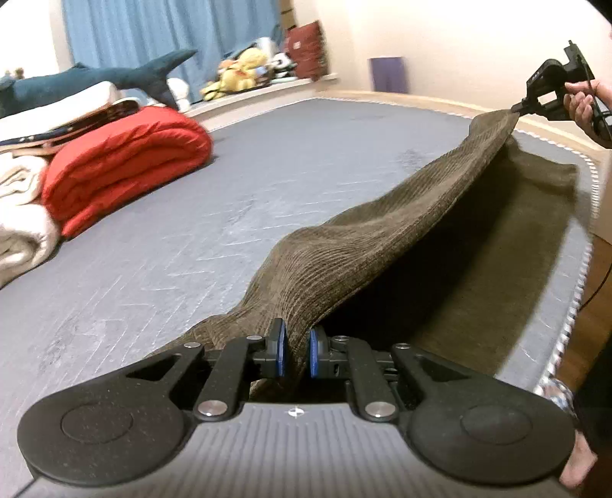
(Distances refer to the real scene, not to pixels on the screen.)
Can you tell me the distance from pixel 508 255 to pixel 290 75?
68.02 inches

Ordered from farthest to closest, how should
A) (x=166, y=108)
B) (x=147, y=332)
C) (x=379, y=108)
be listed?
1. (x=379, y=108)
2. (x=166, y=108)
3. (x=147, y=332)

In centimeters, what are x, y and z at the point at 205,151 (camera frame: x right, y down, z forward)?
(-30.9, -34.4, 85.6)

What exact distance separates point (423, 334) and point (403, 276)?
0.084 m

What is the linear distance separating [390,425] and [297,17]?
2.143 m

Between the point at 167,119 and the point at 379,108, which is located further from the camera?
the point at 379,108

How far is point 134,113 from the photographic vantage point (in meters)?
0.763

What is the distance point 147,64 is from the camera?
2.455ft

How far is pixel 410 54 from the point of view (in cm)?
123.7

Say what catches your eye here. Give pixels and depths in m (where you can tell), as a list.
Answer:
- pants (383, 238)
- bed (191, 230): 0.538 m

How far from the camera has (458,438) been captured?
0.044m

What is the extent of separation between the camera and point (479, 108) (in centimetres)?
81.6

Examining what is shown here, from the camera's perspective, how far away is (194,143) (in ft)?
2.658

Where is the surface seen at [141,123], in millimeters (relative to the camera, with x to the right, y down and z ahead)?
(-471, -396, 689)

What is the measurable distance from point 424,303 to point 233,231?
1.136 ft

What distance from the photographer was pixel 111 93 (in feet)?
2.229

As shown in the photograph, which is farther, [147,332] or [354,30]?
[354,30]

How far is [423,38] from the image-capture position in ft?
3.646
